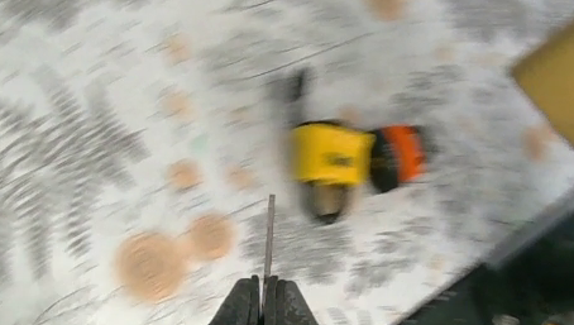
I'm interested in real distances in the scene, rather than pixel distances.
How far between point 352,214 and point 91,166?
0.600 ft

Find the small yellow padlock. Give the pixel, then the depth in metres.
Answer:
(329, 153), 0.353 metres

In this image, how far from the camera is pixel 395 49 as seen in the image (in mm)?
450

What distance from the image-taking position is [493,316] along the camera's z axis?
0.443 metres

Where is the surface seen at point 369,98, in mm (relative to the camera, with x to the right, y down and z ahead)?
(63, -48, 423)

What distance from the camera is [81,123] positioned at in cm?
29.4

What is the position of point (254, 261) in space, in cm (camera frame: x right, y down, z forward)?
(-2.0, 6.2, 33.5)

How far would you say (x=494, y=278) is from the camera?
455 mm

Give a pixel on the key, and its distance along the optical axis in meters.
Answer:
(268, 235), 0.343 meters

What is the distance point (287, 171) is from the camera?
364 mm

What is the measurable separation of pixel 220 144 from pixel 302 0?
0.133 metres

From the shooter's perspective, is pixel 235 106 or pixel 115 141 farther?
pixel 235 106

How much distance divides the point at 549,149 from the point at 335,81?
276mm

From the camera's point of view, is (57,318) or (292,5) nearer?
(57,318)

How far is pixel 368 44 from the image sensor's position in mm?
433

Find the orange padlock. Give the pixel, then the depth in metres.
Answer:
(400, 153), 0.395 metres

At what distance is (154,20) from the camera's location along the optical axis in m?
0.333

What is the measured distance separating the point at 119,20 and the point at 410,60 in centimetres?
24.1

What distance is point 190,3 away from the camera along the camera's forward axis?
0.350 m

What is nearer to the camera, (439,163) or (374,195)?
(374,195)
